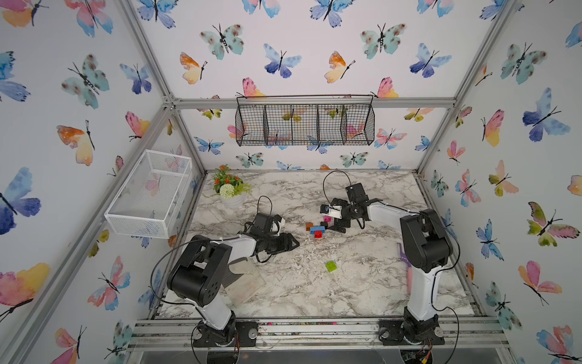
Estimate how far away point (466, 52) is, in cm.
82.5
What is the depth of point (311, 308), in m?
0.813
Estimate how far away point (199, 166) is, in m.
1.215
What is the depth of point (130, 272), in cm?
75.1
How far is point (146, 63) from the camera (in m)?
0.813
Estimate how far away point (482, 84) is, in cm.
84.6
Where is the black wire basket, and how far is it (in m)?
(272, 119), 0.999 m
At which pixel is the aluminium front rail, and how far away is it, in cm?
(475, 332), 76.6 cm
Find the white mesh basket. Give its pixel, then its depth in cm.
(153, 190), 88.8 cm
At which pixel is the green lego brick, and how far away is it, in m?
(331, 266), 0.892 m
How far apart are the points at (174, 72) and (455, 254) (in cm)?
137.1
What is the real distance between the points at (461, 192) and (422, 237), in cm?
57.2
